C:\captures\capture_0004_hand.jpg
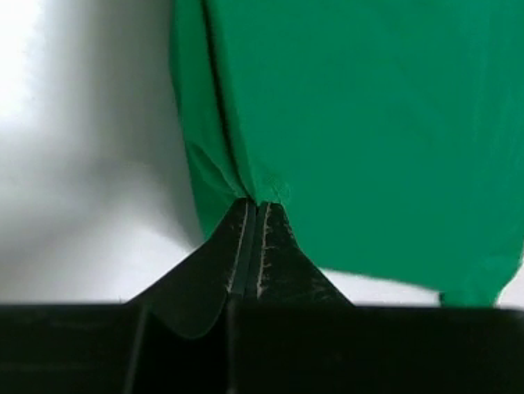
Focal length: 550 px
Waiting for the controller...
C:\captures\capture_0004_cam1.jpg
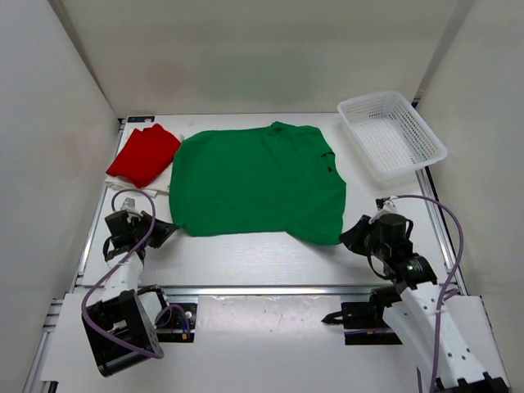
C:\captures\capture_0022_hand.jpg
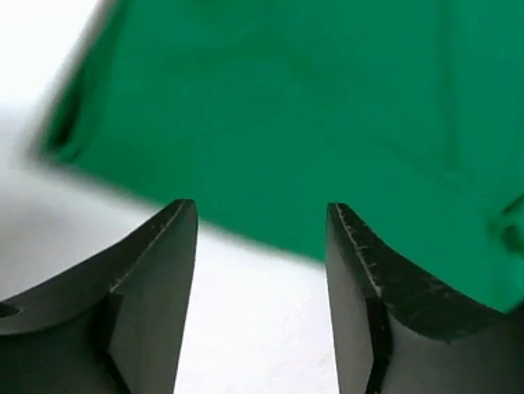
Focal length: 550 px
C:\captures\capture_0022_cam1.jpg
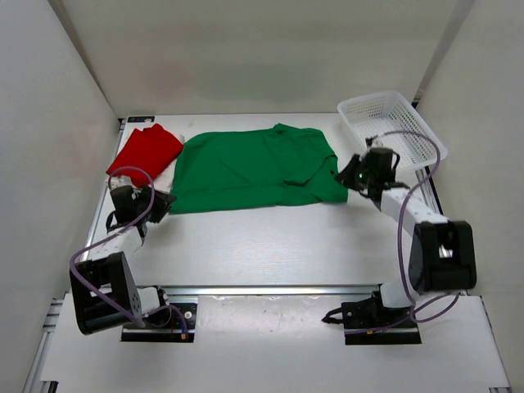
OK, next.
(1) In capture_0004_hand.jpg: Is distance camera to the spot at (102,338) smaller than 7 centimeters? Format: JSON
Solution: {"value": true}
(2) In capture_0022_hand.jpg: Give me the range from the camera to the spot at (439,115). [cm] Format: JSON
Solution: {"value_cm": 36.3}
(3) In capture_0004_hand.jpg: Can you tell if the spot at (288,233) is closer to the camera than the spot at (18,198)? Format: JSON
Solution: {"value": true}
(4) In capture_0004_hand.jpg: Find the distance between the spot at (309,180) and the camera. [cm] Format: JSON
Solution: {"value_cm": 26.4}
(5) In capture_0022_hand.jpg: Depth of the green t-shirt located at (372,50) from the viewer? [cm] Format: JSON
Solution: {"value_cm": 29.4}
